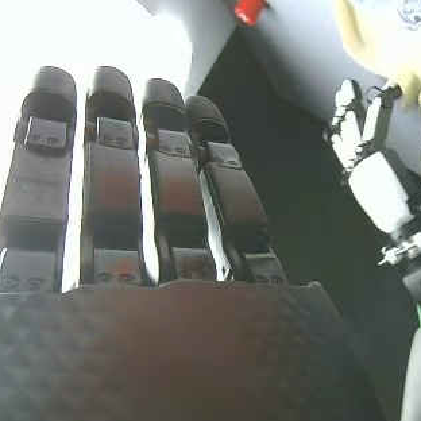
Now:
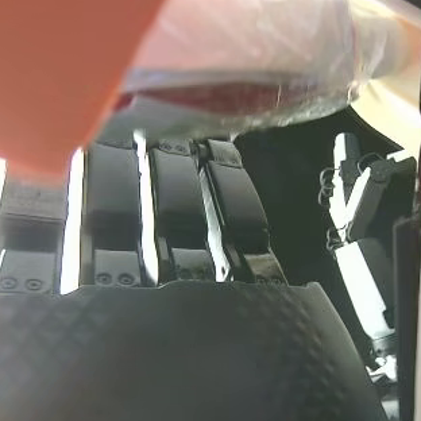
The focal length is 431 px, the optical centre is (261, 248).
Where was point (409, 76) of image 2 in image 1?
out of view
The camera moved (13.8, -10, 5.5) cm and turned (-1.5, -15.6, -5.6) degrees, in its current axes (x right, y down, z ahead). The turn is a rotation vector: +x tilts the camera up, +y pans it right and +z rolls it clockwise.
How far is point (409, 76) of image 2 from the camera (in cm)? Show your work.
Same point in image 1: out of view, so can't triangulate
Depth by eye ≈ 15.8 cm
